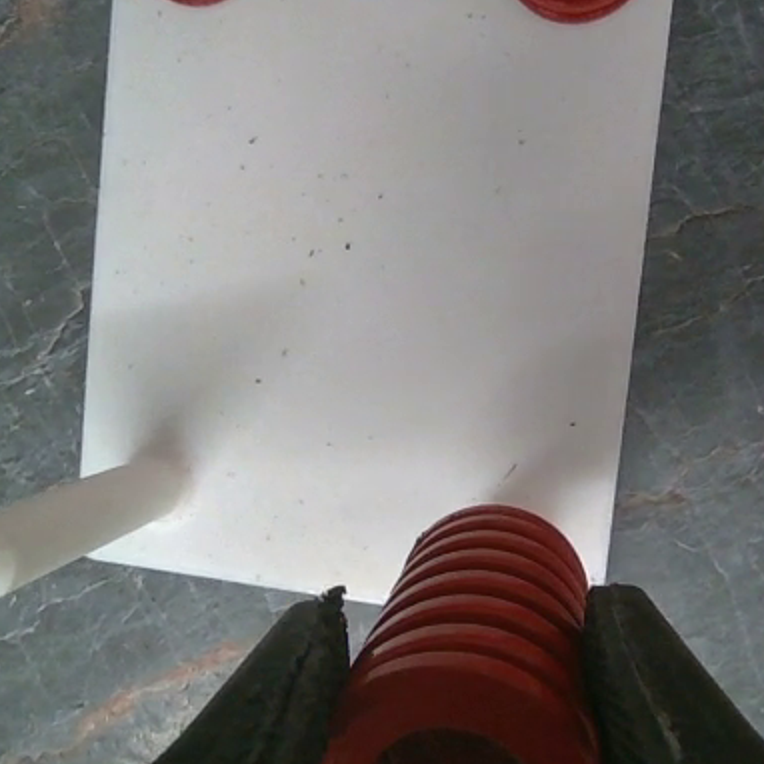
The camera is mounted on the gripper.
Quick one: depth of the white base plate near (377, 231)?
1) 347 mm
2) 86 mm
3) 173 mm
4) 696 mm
3
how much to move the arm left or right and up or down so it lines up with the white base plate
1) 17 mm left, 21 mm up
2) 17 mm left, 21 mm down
1
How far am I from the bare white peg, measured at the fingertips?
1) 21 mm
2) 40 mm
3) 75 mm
3
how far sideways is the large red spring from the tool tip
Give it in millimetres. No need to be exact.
3 mm right.
